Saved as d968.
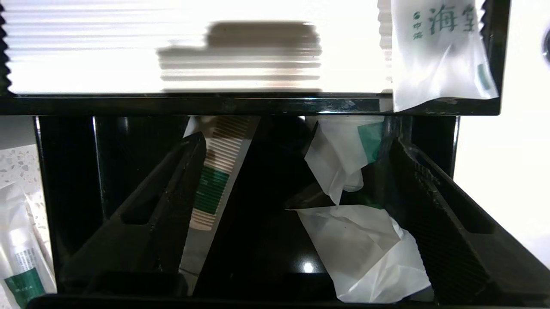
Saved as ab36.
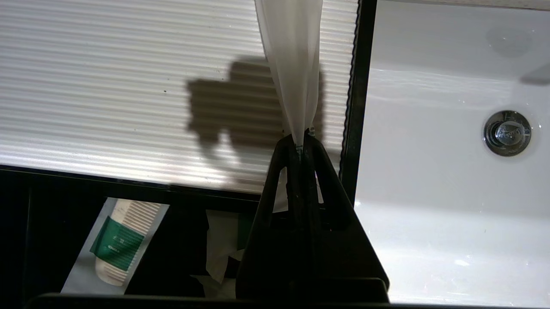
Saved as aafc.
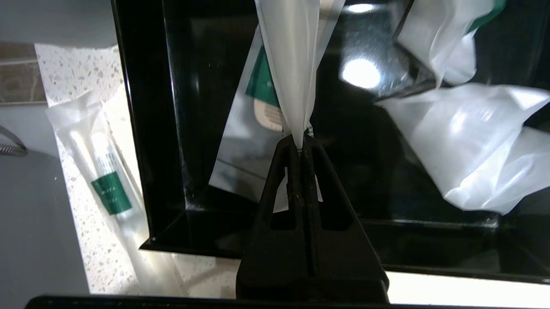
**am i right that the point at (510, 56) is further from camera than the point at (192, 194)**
No

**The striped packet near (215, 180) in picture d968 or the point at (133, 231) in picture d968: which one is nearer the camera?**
The point at (133, 231) in picture d968.

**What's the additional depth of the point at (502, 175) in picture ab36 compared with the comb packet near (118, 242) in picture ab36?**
Roughly 7.2 inches farther from the camera.

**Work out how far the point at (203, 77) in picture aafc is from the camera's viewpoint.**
6.6 inches from the camera.

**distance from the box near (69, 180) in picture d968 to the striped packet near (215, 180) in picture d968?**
Looks like 3.1 inches.

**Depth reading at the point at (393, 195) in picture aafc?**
Approximately 6.5 inches.

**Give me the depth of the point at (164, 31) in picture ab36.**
Somewhere near 5.8 inches.

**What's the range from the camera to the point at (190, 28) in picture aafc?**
Somewhere near 6.3 inches.

